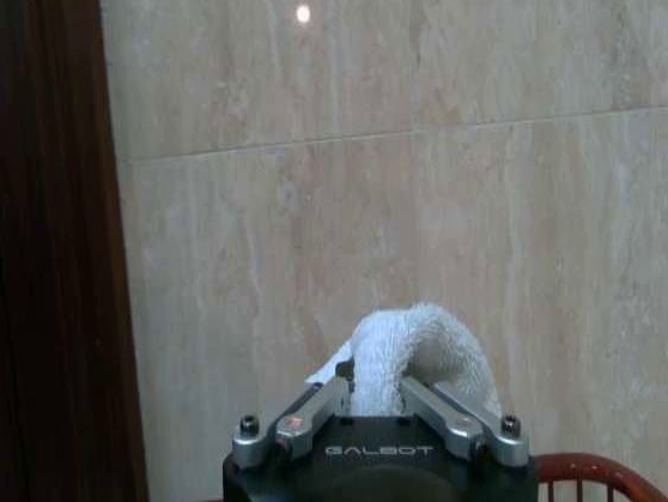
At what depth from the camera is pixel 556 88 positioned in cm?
31.5

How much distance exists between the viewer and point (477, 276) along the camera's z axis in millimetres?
328

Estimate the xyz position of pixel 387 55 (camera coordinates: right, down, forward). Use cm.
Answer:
(4.4, -12.0, 31.7)

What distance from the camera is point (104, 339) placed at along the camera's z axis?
0.316 m

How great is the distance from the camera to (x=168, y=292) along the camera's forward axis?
1.095 ft

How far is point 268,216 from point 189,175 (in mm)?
70

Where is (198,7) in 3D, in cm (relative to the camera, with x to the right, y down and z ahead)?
(-11.1, -14.8, 31.7)

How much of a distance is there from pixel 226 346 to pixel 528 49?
0.315m

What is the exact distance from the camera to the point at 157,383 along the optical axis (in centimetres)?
33.9

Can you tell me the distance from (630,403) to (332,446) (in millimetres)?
334

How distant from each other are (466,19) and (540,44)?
6.4cm

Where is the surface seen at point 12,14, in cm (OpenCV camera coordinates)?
(-24.7, -13.6, 30.2)

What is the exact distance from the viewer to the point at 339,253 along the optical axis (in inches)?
12.96

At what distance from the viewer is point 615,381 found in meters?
0.330

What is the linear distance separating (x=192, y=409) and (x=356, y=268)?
0.554 feet

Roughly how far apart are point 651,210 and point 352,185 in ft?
0.839

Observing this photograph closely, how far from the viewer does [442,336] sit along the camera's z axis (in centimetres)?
17.5

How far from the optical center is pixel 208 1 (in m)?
0.316
